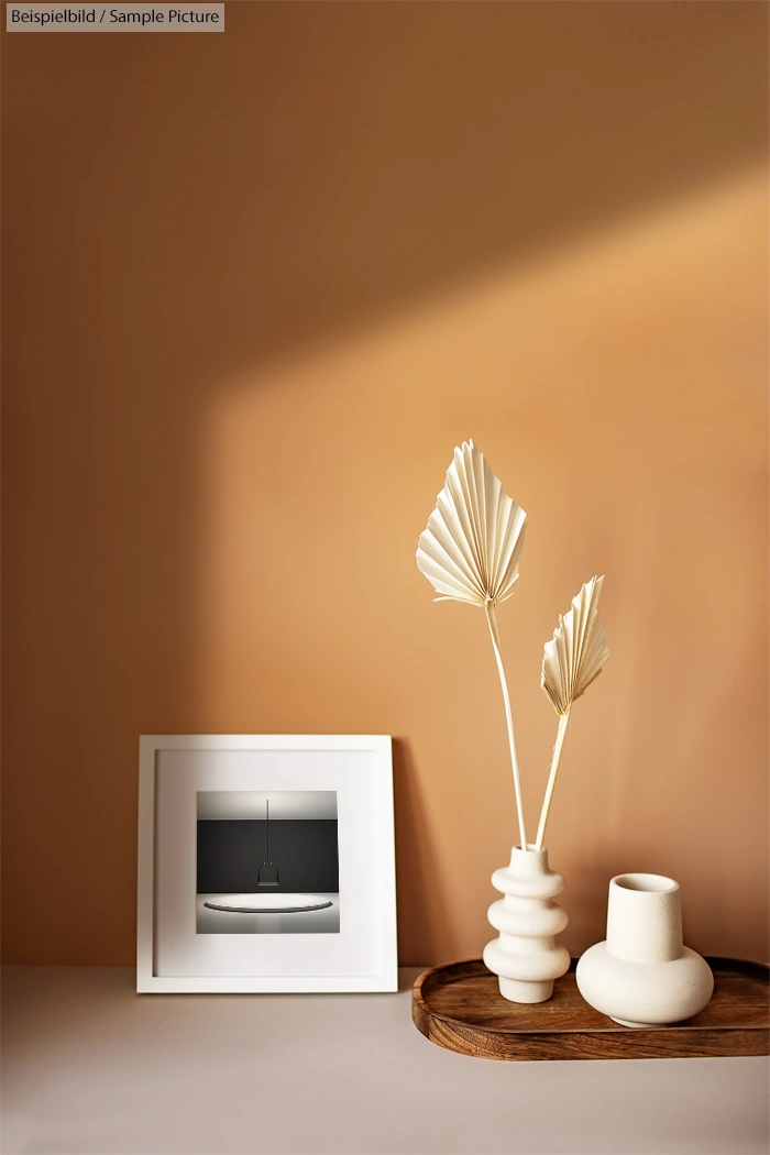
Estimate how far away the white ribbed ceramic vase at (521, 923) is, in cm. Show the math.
Edges: (518, 846), (526, 1002)
True size ≈ 17.1 cm
Apparent size = √((526 − 518)² + (1002 − 846)²) = 156 px
Focal length ≈ 900 px
Distance = focal length × true size ÷ apparent size = 900 × 17.1 ÷ 156 = 98.7 cm
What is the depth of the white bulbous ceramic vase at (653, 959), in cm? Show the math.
Edges: (644, 873), (644, 1025)
True size ≈ 15.8 cm
Apparent size = 1025 − 873 = 152 px
Distance = focal length × true size ÷ apparent size = 900 × 15.8 ÷ 152 = 93.6 cm
